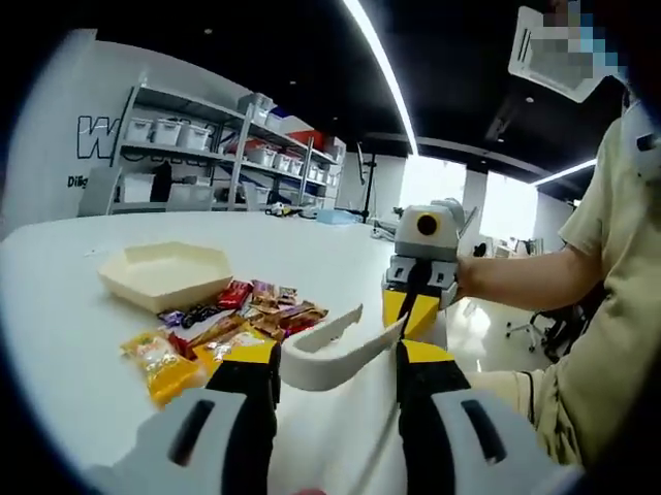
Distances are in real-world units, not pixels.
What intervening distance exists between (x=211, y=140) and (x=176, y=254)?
9.389ft

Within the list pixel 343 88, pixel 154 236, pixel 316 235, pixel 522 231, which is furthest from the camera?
pixel 522 231

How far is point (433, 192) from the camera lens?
4.858m

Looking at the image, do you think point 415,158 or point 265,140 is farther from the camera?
point 415,158

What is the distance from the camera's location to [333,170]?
4.677 meters

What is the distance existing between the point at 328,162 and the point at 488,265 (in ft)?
14.736

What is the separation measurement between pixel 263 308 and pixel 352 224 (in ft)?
4.810

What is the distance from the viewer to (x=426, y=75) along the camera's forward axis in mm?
2063

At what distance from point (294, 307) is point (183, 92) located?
310.0 centimetres

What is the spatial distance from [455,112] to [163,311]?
164.18 inches

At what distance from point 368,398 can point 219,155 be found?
2508 mm

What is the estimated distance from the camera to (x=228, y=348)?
0.148m

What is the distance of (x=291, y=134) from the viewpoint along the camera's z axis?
3.701 m

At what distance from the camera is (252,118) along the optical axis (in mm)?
2247

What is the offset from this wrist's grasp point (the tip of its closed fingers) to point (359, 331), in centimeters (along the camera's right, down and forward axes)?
(3.2, 4.9, 11.7)

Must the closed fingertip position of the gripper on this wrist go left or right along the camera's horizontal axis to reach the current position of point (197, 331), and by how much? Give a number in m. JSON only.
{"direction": "left", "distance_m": 0.120}

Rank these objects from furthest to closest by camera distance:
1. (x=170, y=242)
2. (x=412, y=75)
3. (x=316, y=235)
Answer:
(x=412, y=75), (x=316, y=235), (x=170, y=242)

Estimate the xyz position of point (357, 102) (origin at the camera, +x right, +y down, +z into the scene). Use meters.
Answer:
(0.407, -2.585, 3.273)

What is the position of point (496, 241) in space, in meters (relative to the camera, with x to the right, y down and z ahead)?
(3.811, -0.119, 4.131)

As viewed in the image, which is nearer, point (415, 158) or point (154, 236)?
point (154, 236)

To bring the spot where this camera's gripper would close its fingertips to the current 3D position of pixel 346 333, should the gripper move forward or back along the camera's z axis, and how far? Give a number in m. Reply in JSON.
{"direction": "forward", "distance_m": 0.108}

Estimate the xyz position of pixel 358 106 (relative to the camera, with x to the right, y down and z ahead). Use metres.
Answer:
(0.440, -2.599, 3.424)

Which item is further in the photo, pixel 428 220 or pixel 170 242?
pixel 170 242

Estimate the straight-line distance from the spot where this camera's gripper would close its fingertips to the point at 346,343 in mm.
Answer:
103

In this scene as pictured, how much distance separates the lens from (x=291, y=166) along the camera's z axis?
3237 mm

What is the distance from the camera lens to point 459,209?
9.28 inches

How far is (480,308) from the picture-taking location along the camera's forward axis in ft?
7.532
